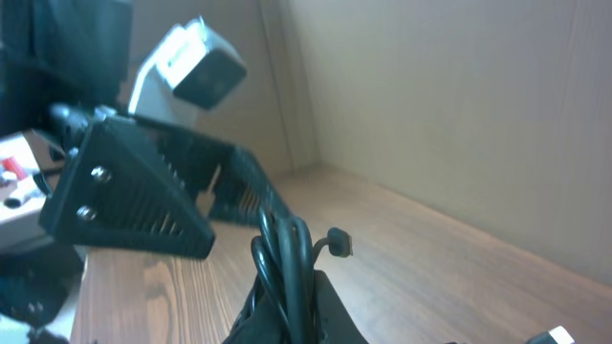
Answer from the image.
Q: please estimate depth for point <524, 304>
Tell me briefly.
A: Around 47.6 centimetres.
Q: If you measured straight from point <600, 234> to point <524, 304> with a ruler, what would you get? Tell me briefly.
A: 15.7 centimetres or so.
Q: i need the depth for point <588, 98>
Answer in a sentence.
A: The depth is 42.5 centimetres.
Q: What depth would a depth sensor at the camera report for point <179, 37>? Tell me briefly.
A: Around 18.8 centimetres.
